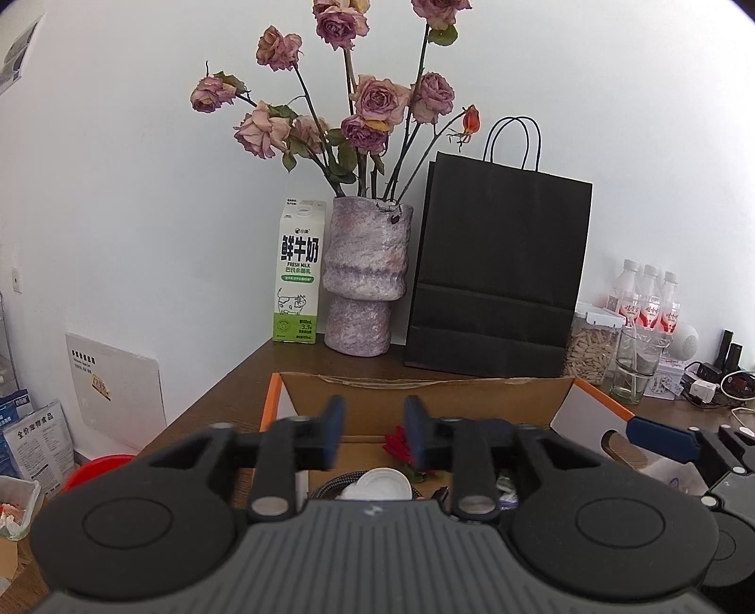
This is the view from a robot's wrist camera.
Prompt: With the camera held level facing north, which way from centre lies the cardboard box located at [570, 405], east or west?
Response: East

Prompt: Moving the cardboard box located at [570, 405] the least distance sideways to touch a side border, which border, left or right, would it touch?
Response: Right

